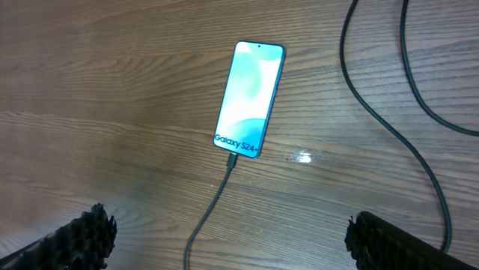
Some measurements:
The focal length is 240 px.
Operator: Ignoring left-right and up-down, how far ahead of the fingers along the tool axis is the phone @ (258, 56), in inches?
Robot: 10.9
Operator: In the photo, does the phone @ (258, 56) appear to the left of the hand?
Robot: no
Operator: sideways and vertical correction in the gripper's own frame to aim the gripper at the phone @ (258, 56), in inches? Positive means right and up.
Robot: [1.1, 1.1]
